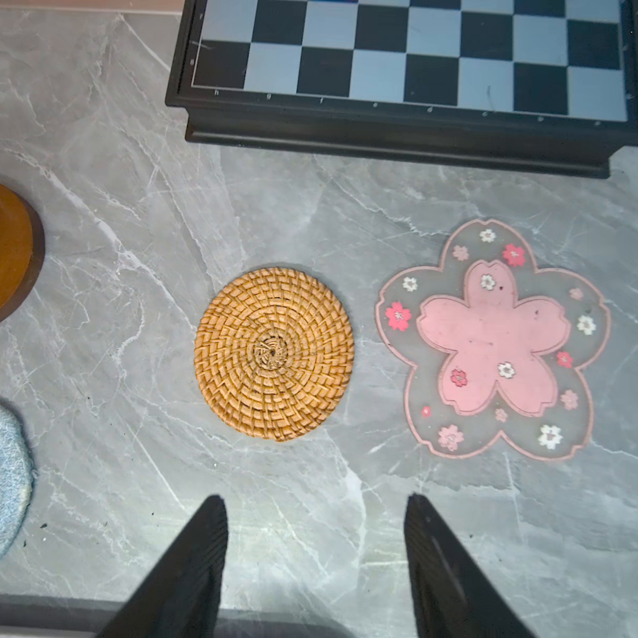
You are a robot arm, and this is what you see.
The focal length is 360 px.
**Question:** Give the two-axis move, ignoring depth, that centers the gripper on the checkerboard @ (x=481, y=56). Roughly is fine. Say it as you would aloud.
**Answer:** right one hundred sixteen millimetres, up one hundred twenty-one millimetres

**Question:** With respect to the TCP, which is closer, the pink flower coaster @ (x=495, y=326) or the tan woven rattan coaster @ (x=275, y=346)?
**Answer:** the tan woven rattan coaster

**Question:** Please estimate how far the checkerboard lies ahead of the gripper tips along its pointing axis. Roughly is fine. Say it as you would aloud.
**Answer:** two hundred twenty-three millimetres

